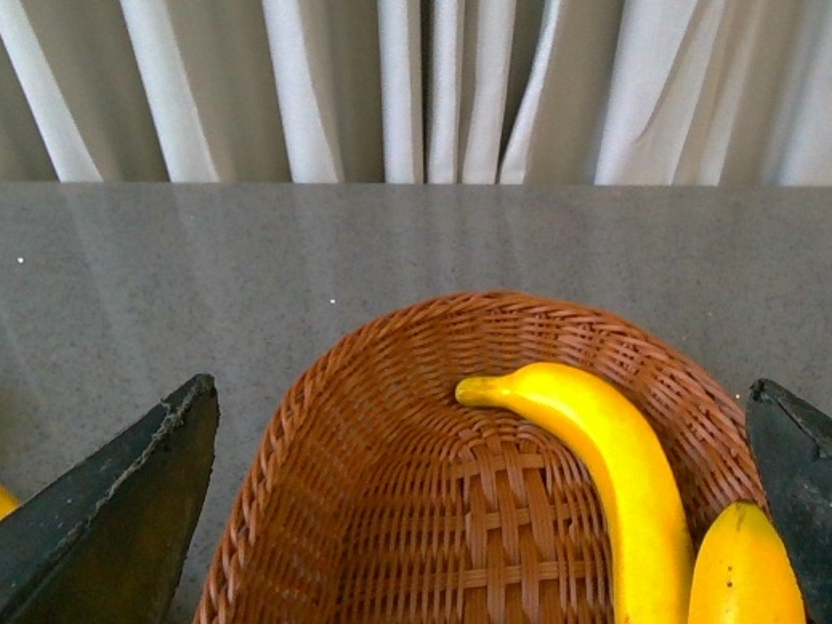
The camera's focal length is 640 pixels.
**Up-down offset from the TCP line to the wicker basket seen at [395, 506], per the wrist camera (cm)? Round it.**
22 cm down

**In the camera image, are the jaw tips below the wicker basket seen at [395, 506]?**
no

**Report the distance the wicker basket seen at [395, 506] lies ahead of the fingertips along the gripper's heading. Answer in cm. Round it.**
approximately 15 cm

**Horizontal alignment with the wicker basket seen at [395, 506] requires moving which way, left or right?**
left

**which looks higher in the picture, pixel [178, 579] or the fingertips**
the fingertips

